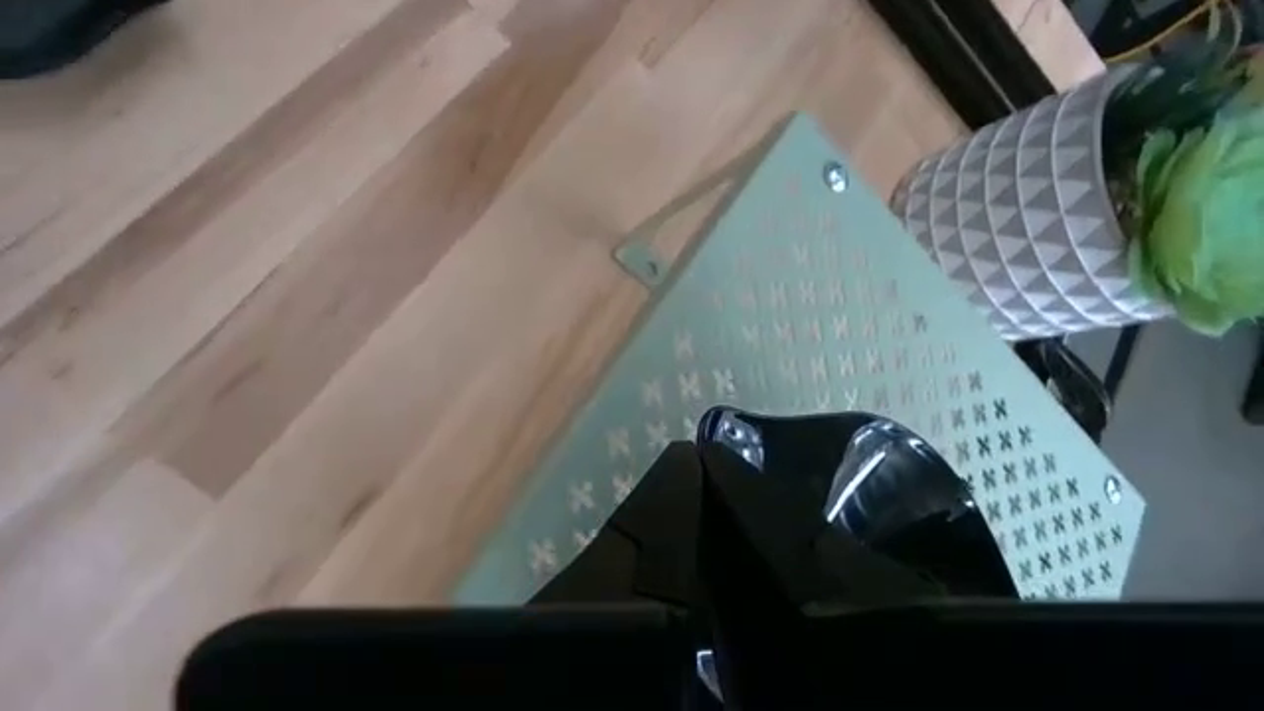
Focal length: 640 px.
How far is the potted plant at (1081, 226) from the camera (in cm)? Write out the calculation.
True span ≈ 12.2 cm
Opposite edges: (1077, 88), (1084, 328)
Span in pixels = √((1084 − 1077)² + (328 − 88)²) = 240 px
Distance = focal length × true span ÷ span in pixels = 640 × 12.2 ÷ 240 = 32.5 cm
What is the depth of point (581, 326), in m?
0.303
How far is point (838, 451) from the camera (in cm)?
14.3
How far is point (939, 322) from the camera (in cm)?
21.4
